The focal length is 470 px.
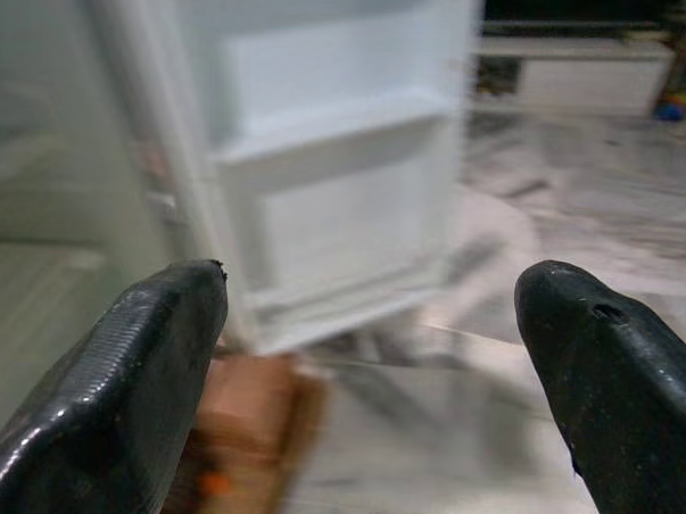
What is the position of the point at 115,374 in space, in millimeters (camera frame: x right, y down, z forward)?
(-29, 15, 59)

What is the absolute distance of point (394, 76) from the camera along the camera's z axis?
568mm

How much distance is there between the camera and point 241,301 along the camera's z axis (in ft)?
2.20

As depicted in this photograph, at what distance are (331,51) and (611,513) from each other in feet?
1.74

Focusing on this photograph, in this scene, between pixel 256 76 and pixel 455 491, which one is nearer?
pixel 256 76

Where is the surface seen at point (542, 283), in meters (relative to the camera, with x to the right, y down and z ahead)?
(0.040, 0.005, 0.092)

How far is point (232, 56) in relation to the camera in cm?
48.7

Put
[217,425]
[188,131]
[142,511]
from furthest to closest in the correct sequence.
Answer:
[217,425] → [188,131] → [142,511]

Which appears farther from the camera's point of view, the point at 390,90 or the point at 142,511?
the point at 390,90

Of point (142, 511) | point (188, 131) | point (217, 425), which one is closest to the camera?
point (142, 511)

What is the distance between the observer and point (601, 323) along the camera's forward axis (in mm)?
72

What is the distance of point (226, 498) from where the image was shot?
0.81 metres

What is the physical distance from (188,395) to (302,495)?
867 millimetres

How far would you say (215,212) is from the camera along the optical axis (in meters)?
0.56

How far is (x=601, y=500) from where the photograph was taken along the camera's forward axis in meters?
0.07

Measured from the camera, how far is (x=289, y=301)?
2.447 feet

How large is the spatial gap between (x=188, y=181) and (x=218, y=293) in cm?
47.3

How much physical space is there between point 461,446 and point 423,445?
70mm

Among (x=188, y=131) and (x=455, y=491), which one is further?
(x=455, y=491)

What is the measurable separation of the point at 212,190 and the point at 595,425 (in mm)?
521

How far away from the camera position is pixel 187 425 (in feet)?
0.26

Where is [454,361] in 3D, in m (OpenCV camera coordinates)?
(0.240, 0.223, 0.995)

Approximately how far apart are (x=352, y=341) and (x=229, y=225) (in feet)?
1.79
